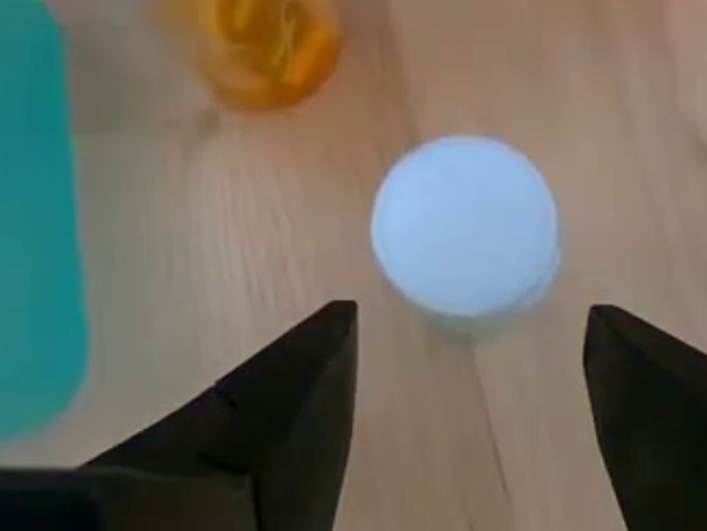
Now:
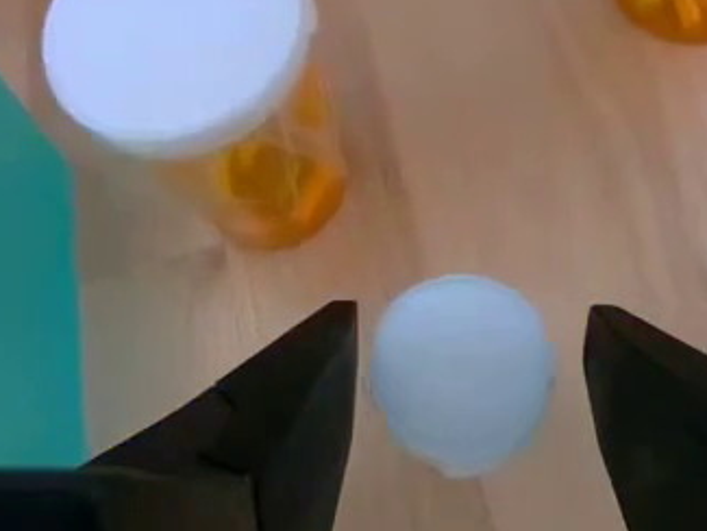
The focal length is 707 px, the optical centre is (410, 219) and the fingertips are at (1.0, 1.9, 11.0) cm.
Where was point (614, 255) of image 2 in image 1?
[607, 122]
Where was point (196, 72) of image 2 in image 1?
out of view
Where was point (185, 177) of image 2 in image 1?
[174, 14]
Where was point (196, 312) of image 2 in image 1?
[190, 184]
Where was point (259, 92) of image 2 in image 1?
out of view
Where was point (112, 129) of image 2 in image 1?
out of view
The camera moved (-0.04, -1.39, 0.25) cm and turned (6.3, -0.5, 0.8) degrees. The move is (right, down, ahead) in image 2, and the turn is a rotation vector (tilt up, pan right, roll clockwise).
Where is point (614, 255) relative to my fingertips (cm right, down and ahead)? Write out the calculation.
Same point in image 1: (607, 122)
Lens distortion: small
Without the rotation = (607, 122) rotated by (-6.3, 0.5, -0.8) degrees = (611, 197)
Shift in y = 197 - 255 = -58 px
Pixels from centre = 197 - 219 = -22 px
Depth = (focal length · move down - pixels from centre · move ahead) / shift = (707 · (-1.39) - (-22) · 0.25) / (-58) = (-982.73 - (-5.5)) / (-58) = -977.23 / (-58) = 16.8 cm
Right of the camera = (x - centre x) · depth / focal length = (614 - 410) · 16.8 / 707 = 4.8 cm
Down from the camera = (y - centre y) · depth / focal length = (255 - 219) · 16.8 / 707 = 0.9 cm
From the fingertips = (right, down, depth) - fingertips = (4.8, 0.9, 16.8) - (1.0, 1.9, 11.0) = (3.8, -1.0, 5.8) cm
Would closing now pinch that exact spot? no
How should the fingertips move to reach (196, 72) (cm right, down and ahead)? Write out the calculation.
Same point in image 1: out of view, so can't triangulate
Depth ≈ 11.6 cm
Right of the camera = (x - centre x) · depth / focal length = (196 - 410) · 11.6 / 707 = -3.5 cm
Down from the camera = (y - centre y) · depth / focal length = (72 - 219) · 11.6 / 707 = -2.4 cm
From the fingertips = (right, down, depth) - fingertips = (-3.5, -2.4, 11.6) - (1.0, 1.9, 11.0) = (-4.5, -4.3, 0.6) cm
Would closing now pinch that exact spot? no
